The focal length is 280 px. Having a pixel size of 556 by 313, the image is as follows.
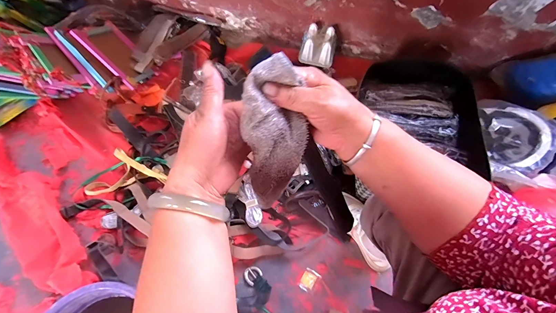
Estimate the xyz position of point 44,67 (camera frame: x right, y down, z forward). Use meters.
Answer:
(-0.662, -0.252, 0.792)

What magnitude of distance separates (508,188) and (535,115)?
0.758 ft

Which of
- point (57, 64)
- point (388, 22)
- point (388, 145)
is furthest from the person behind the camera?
point (388, 22)

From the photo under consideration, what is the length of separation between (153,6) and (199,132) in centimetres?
106.4

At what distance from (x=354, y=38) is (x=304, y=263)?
0.806 meters

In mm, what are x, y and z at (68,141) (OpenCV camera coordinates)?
(-661, -47, 883)

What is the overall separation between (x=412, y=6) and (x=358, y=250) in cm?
77.2

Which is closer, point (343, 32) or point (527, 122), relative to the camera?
point (527, 122)

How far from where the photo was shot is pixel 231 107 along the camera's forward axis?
0.964ft

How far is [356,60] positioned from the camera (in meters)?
1.090

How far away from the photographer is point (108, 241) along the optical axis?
2.471 ft

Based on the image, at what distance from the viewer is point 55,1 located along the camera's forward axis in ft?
3.557

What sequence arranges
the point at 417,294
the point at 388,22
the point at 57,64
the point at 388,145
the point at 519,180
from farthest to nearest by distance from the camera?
the point at 388,22 > the point at 57,64 > the point at 519,180 > the point at 417,294 > the point at 388,145

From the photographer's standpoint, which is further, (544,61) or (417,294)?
(544,61)

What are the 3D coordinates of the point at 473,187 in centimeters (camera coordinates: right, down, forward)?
(20.7, 3.3, 28.8)

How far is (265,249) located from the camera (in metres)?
0.729

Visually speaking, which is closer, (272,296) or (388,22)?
(272,296)

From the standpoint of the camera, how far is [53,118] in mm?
903

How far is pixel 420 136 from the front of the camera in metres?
0.822

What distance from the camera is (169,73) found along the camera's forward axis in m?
1.028

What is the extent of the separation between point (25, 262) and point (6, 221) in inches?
6.00

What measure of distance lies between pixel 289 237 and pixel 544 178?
74.8cm

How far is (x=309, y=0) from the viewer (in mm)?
913
